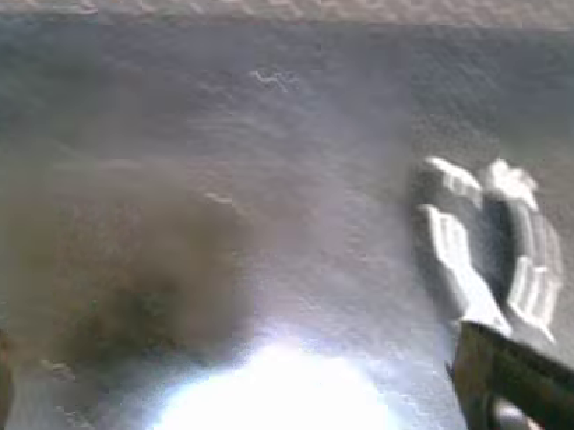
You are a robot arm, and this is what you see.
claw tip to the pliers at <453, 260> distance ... 0.171 meters
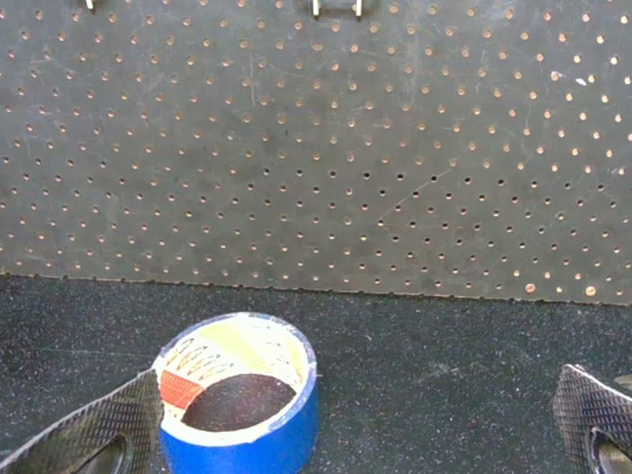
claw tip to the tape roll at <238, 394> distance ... 0.206 meters
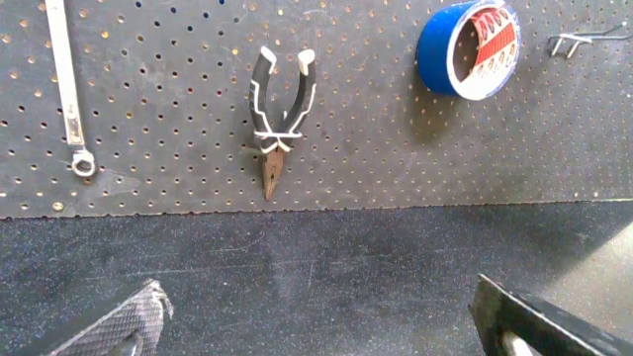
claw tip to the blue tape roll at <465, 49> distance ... 0.355 meters
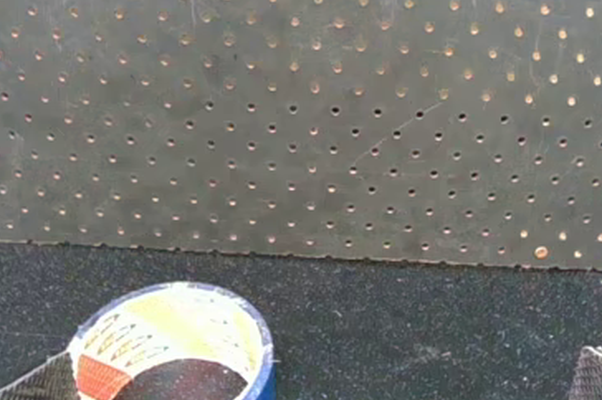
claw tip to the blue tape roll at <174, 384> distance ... 0.207 meters
